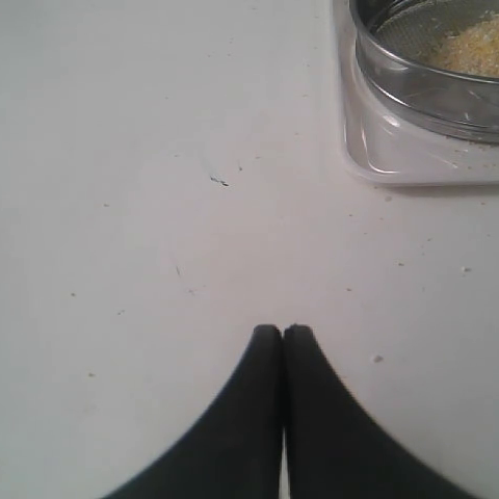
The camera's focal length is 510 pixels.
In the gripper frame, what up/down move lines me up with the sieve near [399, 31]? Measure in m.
The gripper should go 0.073 metres up.

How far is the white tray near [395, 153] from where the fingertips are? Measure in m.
It's 0.228 metres.

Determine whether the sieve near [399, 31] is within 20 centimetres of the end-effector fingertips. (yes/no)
No

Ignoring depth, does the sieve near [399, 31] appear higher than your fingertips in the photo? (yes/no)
Yes.

